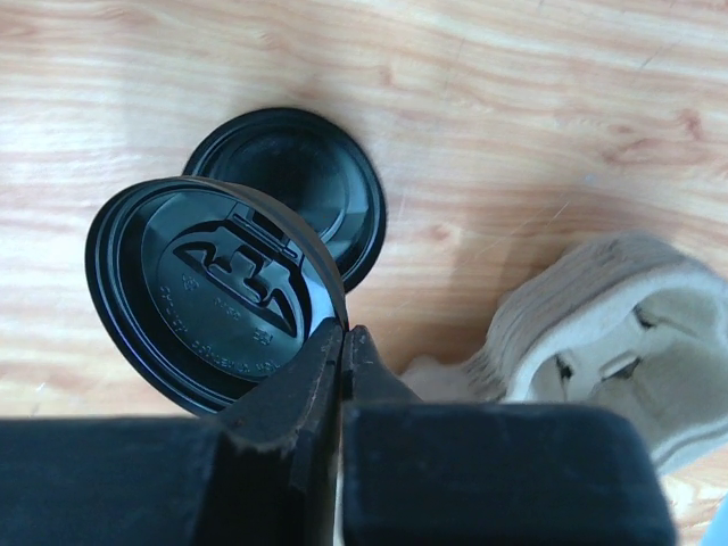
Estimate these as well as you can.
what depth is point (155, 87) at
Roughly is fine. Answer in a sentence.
The distance between the lens and point (155, 87) is 22 cm.
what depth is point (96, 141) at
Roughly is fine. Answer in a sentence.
The distance between the lens and point (96, 141) is 22 cm.
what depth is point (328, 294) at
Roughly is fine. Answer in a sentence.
The distance between the lens and point (328, 294) is 15 cm.
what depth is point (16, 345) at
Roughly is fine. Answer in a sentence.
The distance between the lens and point (16, 345) is 26 cm.
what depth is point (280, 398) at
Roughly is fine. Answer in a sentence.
The distance between the lens and point (280, 398) is 9 cm.
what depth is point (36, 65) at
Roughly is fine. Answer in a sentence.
The distance between the lens and point (36, 65) is 21 cm.
